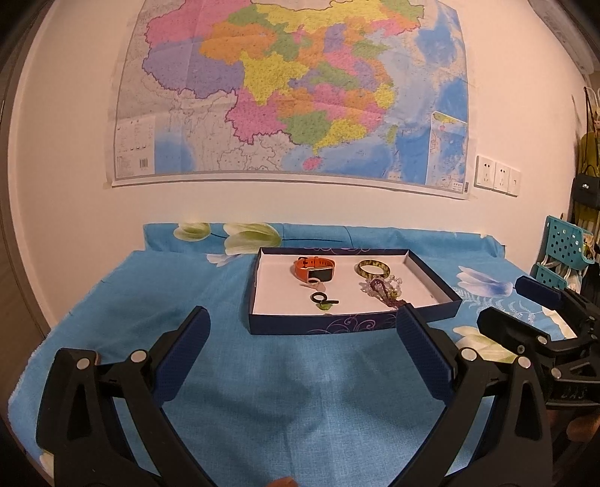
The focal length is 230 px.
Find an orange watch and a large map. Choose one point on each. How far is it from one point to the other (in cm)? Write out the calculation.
Orange watch: at (309, 269), depth ≈ 35.1 cm
Large map: at (353, 88), depth ≈ 39.4 cm
Difference in the image plane ≈ 37.2 cm
Depth difference = 39.4 - 35.1 = 4.3 cm
Total distance = sqrt(difference in the image plane^2 + depth difference^2) = sqrt(37.2^2 + 4.3^2) = 37.4 cm
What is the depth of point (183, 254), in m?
0.42
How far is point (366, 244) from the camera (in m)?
0.49
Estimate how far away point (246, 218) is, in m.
0.48
